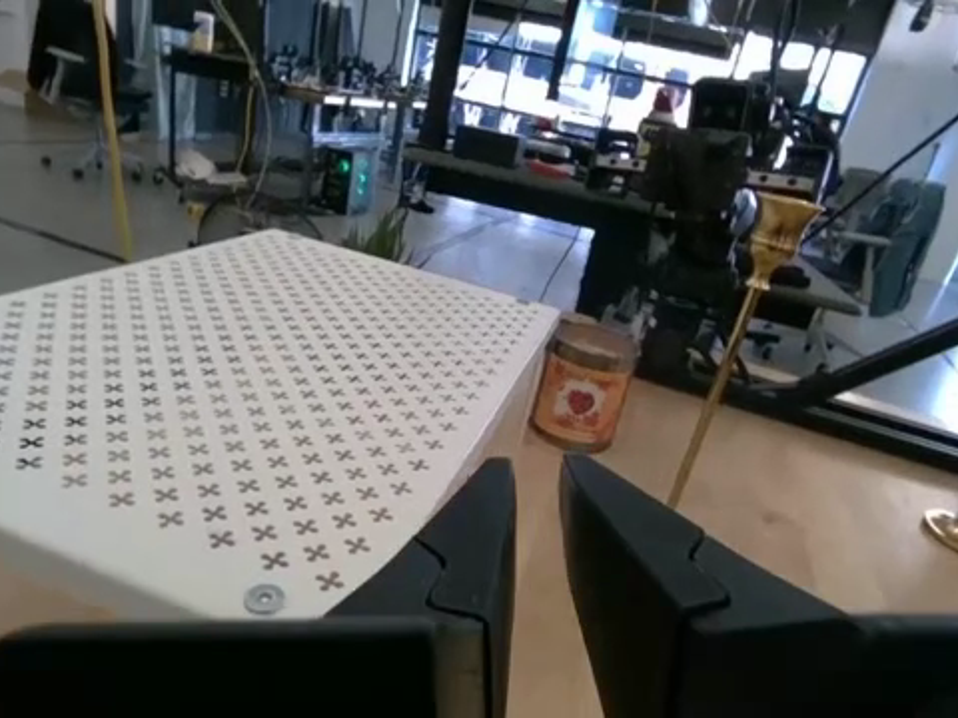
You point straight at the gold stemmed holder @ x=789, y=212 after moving 13 centimeters to the right and 2 centimeters up.
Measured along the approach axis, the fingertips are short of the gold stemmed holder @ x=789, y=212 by 21 centimeters.
